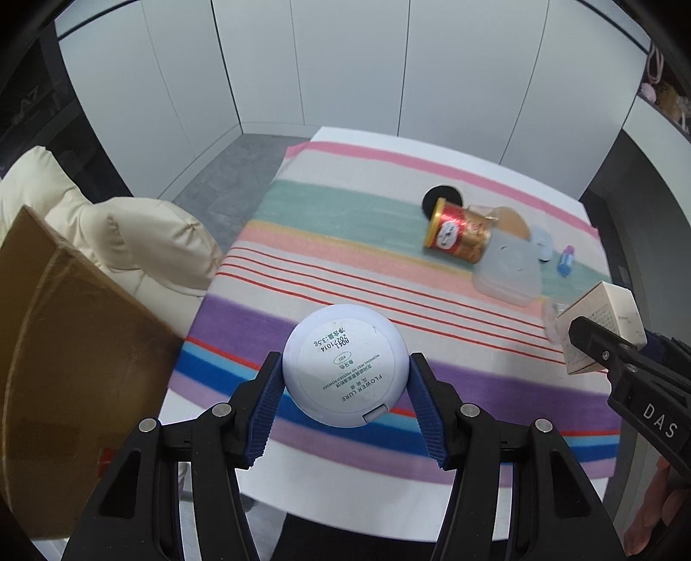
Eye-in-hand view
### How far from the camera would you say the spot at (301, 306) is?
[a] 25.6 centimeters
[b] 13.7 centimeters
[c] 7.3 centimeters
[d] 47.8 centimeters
a

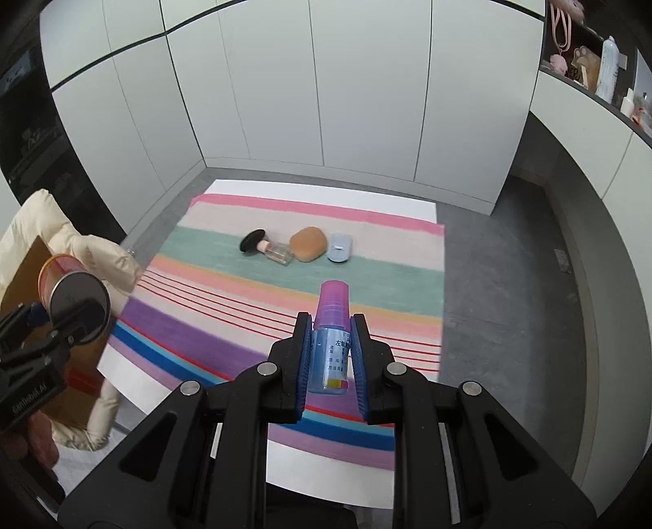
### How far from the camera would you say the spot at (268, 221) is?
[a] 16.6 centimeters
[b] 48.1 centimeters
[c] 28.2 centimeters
b

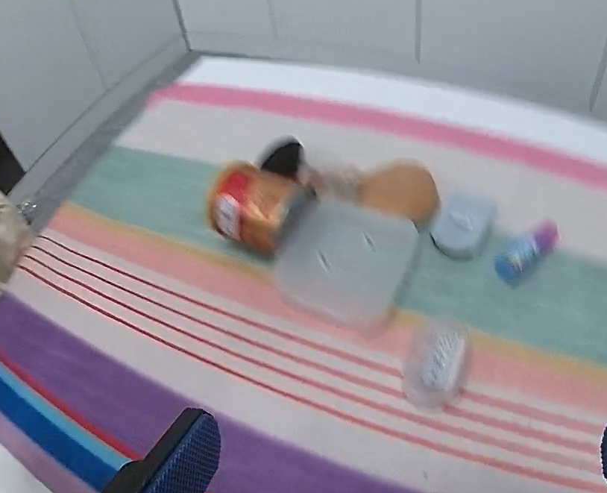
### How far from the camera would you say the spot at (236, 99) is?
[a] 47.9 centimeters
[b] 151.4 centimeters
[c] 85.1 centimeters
a

